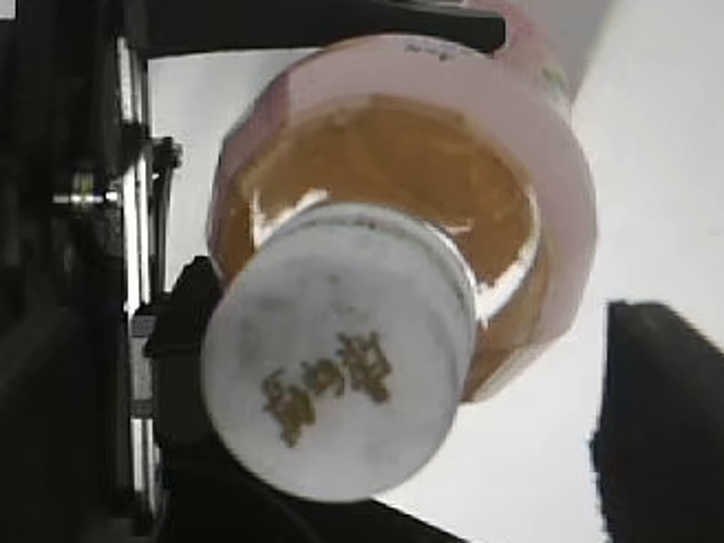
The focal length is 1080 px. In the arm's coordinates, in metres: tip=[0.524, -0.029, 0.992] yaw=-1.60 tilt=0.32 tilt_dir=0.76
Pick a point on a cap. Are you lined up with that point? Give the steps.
Cap: pixel (336, 352)
Going straight down, the gripper lands at: (345, 387)
Offset right in the image ≈ 0.001 m
Offset up in the image ≈ 0.008 m
Image right, in the arm's axes = (cos(yaw), sin(yaw)) = (cos(-1.60), sin(-1.60)) = (-0.029, -1.000)
Image up, in the arm's axes = (-sin(yaw), cos(yaw)) = (1.000, -0.029)
Move = offset right * image right + offset up * image up = 0.001 * (-0.029, -1.000) + 0.008 * (1.000, -0.029) = (0.008, -0.001) m
Target = tip + move = (0.524, -0.029) + (0.008, -0.001) = (0.532, -0.030) m
Length of the move = sqrt(0.008^2 + (-0.001)^2) = 0.008 m
Lined up (within 0.02 m)? 0.008 < 0.02, so yes
